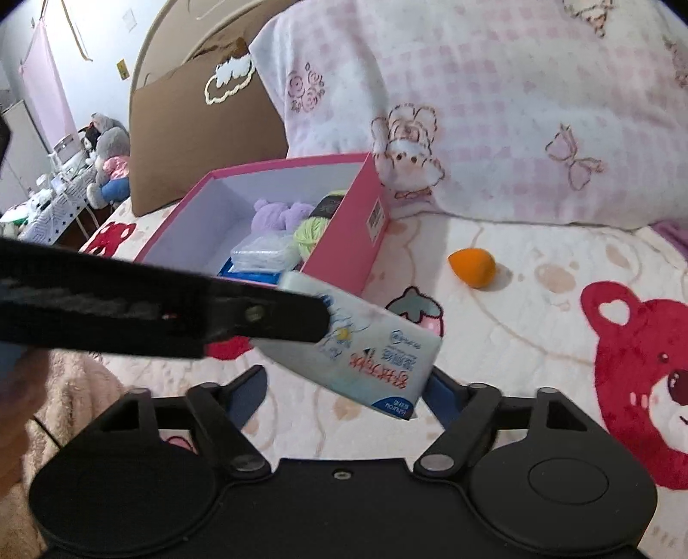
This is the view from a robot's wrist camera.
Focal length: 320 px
Locate any box and estimate the distance from the camera (cm). Return JSON.
Answer: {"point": [345, 241], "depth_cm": 30.4}
Where in the image can you see any pack? Return JSON.
Answer: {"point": [378, 352]}
What's the 3D distance the point at column 86, row 202 to the brown pillow located at column 194, row 130 (cm)? Return JSON.
Answer: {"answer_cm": 94.7}
